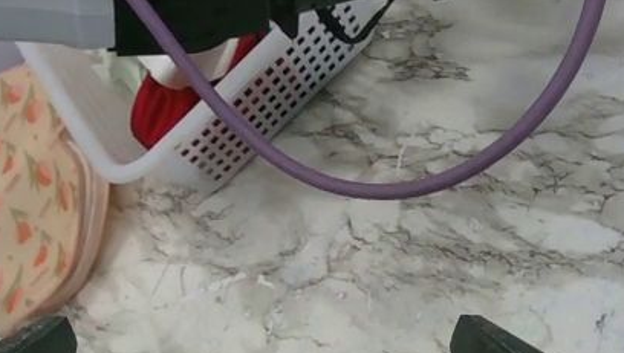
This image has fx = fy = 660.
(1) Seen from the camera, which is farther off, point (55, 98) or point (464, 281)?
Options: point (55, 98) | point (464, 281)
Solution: point (55, 98)
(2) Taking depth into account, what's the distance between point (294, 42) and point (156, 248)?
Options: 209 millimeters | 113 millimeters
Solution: 209 millimeters
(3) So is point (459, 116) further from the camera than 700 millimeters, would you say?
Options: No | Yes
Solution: No
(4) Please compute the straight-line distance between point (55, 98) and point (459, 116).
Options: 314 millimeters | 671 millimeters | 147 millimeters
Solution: 314 millimeters
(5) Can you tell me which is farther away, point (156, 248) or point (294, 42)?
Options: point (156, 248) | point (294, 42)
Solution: point (156, 248)
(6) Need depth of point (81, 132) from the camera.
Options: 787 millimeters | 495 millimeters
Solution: 495 millimeters
